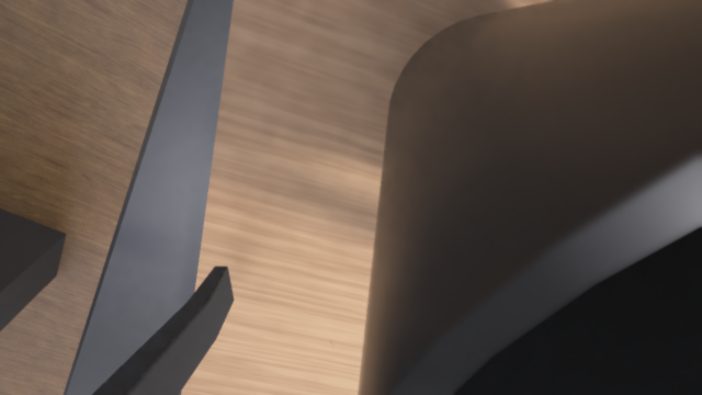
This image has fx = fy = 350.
range the surface at [373, 135] to the cup @ [543, 206]	8.9 centimetres
range to the surface at [20, 175]	90.7 centimetres
the surface at [373, 135] vs the cup @ [543, 206] farther	The surface at [373, 135]
camera range to the surface at [59, 221]	98.3 centimetres
depth of the surface at [57, 363]	132.4 centimetres
